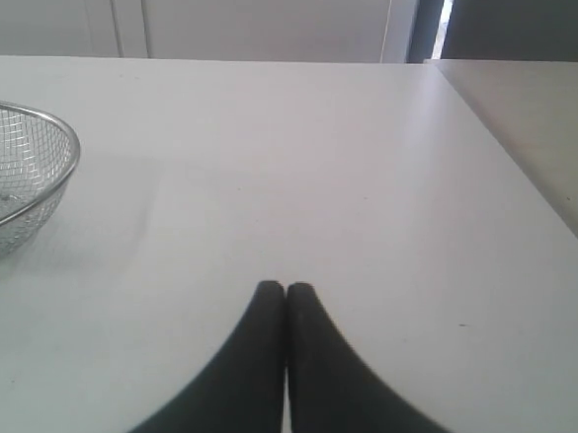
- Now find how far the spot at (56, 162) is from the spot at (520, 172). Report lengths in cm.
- ~43 centimetres
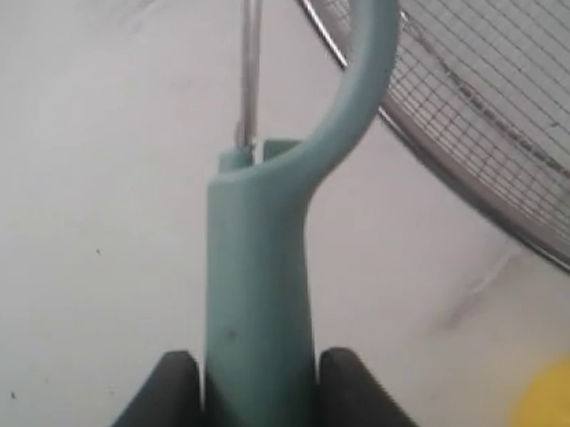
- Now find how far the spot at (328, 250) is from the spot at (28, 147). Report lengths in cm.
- ~13 centimetres
